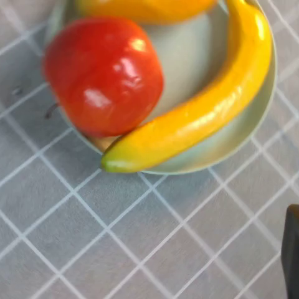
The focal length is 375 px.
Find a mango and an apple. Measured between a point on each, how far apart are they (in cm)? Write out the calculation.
Mango: pixel (144, 9), depth ≈ 26.2 cm
Apple: pixel (102, 75), depth ≈ 22.2 cm
Difference across the image ≈ 5.7 cm
Depth difference = 26.2 - 22.2 = 4.0 cm
Total distance = √(difference across the image² + depth difference²) = √(5.7² + 4.0²) = 7.0 cm
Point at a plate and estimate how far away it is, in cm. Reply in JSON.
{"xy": [249, 133], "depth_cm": 29.8}
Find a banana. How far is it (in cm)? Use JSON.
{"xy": [205, 106], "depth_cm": 26.1}
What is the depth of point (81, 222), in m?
0.287
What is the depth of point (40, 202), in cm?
28.3
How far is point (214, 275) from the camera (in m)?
0.304
